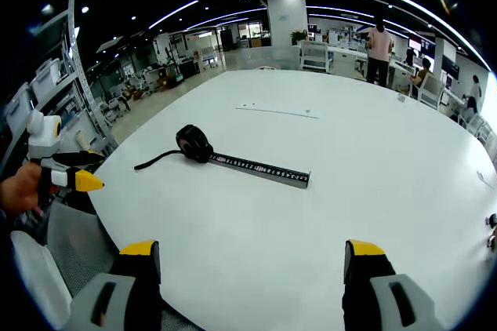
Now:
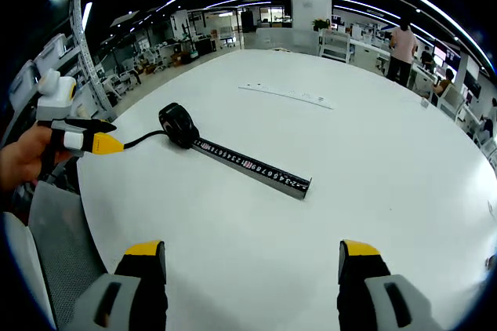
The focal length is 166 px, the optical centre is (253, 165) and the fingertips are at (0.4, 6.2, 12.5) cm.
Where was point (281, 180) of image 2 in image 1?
[288, 176]
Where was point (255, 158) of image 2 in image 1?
[264, 162]
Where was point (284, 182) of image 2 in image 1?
[290, 177]
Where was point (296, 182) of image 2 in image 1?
[299, 176]
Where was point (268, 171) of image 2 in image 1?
[276, 171]
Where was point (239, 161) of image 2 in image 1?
[252, 167]
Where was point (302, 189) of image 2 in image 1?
[304, 180]
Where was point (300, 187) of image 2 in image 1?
[303, 179]
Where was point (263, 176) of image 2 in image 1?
[272, 175]
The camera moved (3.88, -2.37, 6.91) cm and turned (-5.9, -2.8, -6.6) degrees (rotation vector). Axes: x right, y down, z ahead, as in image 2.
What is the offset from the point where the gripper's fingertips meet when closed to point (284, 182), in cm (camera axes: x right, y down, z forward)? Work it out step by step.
Match in image 1: (290, 177)
Lens distortion: small
Without the rotation = (290, 177) rotated by (5.9, 2.8, 6.6) degrees = (298, 165)
Shift in y = 165 − 182 = -17 px
Pixels from centre = 165 − 165 = 0 px
Depth = (focal length × move down − pixels from centre × move ahead) ÷ shift = (166 × (-2.37) − 0 × 6.91) ÷ (-17) = (-393.42 − 0) ÷ (-17) = -393.42 ÷ (-17) = 23.1 cm
Right of the camera = (x − centre x) × depth ÷ focal length = (284 − 253) × 23.1 ÷ 166 = 4.3 cm
Down from the camera = (y − centre y) × depth ÷ focal length = (182 − 165) × 23.1 ÷ 166 = 2.4 cm
From the fingertips = (right, down, depth) − fingertips = (4.3, 2.4, 23.1) − (0.4, 6.2, 12.5) = (3.9, -3.8, 10.6) cm
If I closed now, would that point be between the fingertips? no
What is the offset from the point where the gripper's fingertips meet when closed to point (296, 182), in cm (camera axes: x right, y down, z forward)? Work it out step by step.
Match in image 1: (299, 176)
Lens distortion: small
Without the rotation = (299, 176) rotated by (5.9, 2.8, 6.6) degrees = (307, 165)
Shift in y = 165 − 182 = -17 px
Pixels from centre = 165 − 165 = 0 px
Depth = (focal length × move down − pixels from centre × move ahead) ÷ shift = (166 × (-2.37) − 0 × 6.91) ÷ (-17) = (-393.42 − 0) ÷ (-17) = -393.42 ÷ (-17) = 23.1 cm
Right of the camera = (x − centre x) × depth ÷ focal length = (296 − 253) × 23.1 ÷ 166 = 6.0 cm
Down from the camera = (y − centre y) × depth ÷ focal length = (182 − 165) × 23.1 ÷ 166 = 2.4 cm
From the fingertips = (right, down, depth) − fingertips = (6.0, 2.4, 23.1) − (0.4, 6.2, 12.5) = (5.6, -3.8, 10.6) cm
If I closed now, would that point be between the fingertips? no
